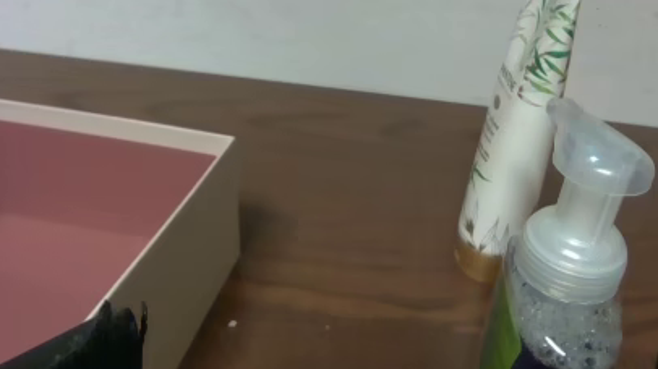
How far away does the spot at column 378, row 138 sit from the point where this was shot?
About 20.3in
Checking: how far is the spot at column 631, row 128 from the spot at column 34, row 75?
About 26.0in
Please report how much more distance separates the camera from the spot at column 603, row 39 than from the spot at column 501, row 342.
About 12.4in
